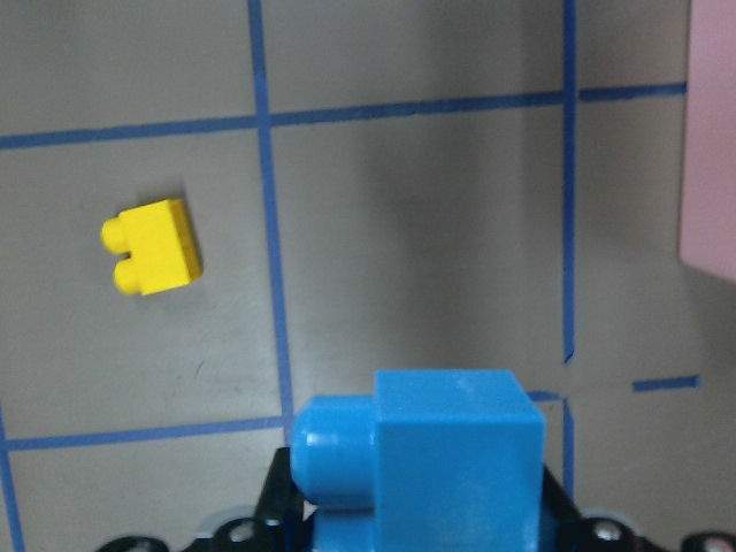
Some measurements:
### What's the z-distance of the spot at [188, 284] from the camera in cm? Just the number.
43.0

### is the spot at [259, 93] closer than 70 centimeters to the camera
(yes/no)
Yes

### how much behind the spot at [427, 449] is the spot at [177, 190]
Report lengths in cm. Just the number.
30.2

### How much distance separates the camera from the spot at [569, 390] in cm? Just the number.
45.8

